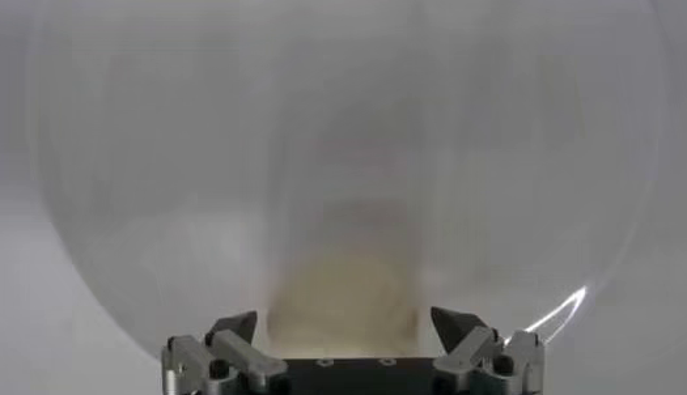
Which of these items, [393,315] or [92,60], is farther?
[393,315]

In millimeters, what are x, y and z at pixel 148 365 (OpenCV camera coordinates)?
(-112, 97, 238)

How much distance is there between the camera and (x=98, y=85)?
0.212 meters

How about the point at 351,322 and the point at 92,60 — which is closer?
the point at 92,60

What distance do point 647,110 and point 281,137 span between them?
0.663ft

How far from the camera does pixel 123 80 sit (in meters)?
0.215

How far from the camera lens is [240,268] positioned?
23.5 cm

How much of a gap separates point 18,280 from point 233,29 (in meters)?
0.180

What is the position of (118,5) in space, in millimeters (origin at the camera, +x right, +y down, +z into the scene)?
(-109, -93, 208)

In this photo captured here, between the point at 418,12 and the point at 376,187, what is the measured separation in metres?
0.093

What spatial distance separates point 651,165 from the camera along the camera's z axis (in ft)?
0.824

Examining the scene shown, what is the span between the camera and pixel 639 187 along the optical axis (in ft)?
0.824

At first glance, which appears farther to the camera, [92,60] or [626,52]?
[626,52]

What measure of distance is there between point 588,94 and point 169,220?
0.237 metres

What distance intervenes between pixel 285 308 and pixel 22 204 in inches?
6.02

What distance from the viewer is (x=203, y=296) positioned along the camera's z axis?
0.234m

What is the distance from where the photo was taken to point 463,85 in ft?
0.776

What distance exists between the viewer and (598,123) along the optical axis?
9.59 inches

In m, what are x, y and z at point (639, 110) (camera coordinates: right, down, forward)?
(0.162, -0.048, 0.244)

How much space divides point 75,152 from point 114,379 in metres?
0.130

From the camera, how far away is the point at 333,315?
0.241 m
